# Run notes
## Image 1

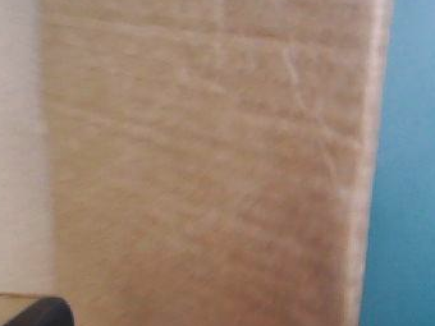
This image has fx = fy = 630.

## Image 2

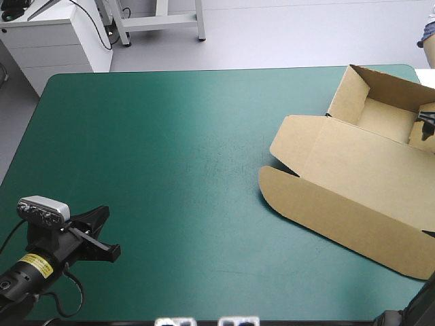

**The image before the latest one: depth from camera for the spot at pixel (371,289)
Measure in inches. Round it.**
~9 inches

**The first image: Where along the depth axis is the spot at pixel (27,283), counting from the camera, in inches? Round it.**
~9 inches

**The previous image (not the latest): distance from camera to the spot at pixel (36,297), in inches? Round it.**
~9 inches

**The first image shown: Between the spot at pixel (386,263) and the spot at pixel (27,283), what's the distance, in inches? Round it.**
~5 inches

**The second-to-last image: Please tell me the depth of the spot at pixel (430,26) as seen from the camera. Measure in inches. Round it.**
~8 inches

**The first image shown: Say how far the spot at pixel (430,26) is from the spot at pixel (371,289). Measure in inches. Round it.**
~4 inches

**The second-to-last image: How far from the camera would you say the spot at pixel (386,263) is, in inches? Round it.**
~9 inches

